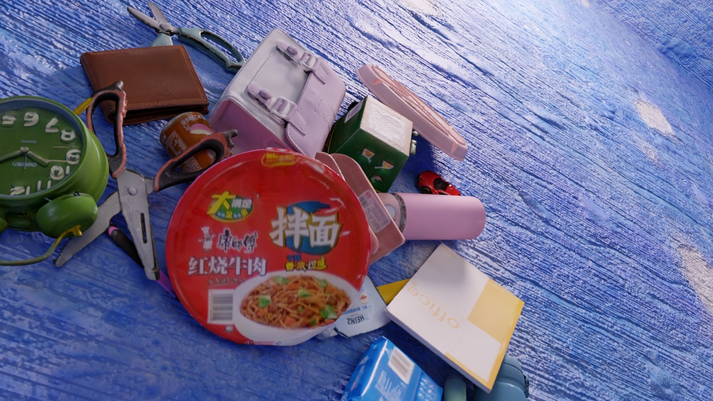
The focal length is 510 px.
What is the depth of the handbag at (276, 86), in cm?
68.2
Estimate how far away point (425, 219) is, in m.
0.677
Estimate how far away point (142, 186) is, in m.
0.499
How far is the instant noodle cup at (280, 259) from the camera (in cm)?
51.0
